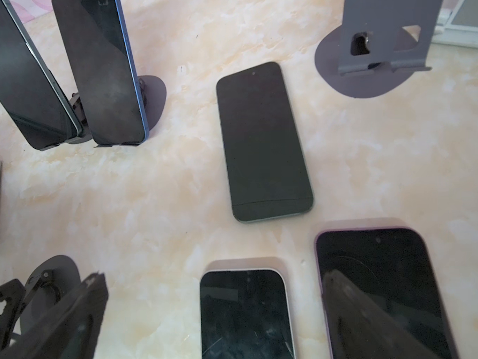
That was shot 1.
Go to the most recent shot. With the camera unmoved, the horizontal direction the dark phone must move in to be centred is right.
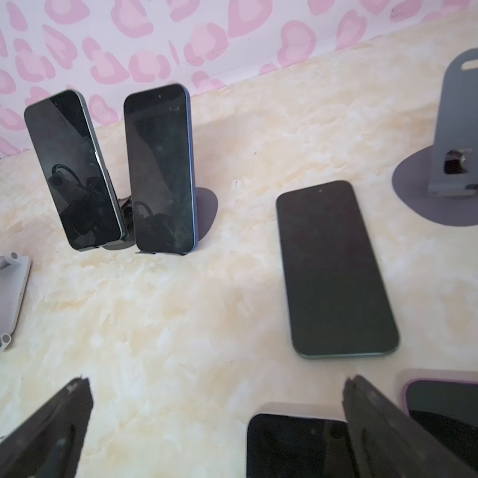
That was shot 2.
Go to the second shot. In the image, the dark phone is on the right.
